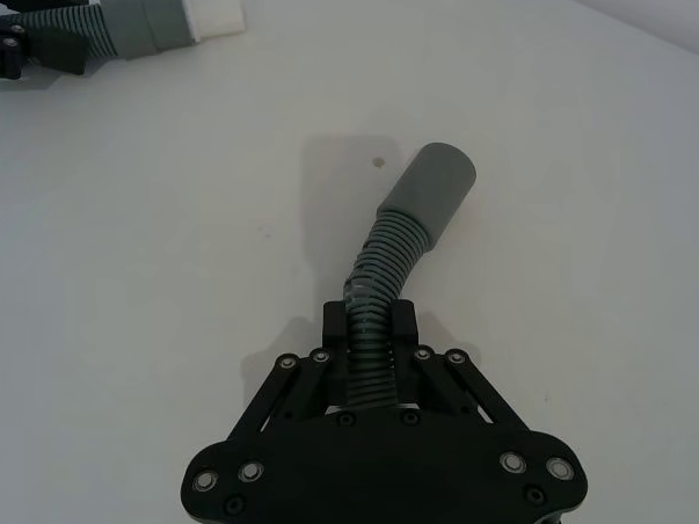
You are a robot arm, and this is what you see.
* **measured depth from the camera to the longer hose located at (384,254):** 0.174 m
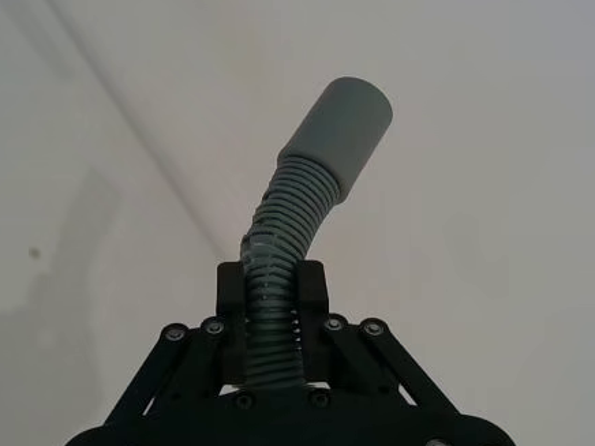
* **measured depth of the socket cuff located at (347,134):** 0.181 m
